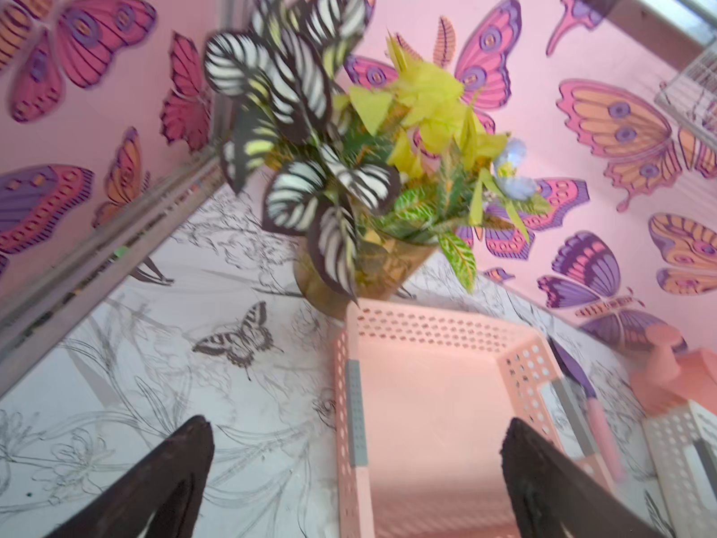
point 286,470 distance from viewpoint: 28.3 centimetres
far object point 421,365 vs point 603,264: point 603,264
point 422,452 distance to camera: 34.1 centimetres
nearer the camera, point 428,272 or point 139,470: point 139,470
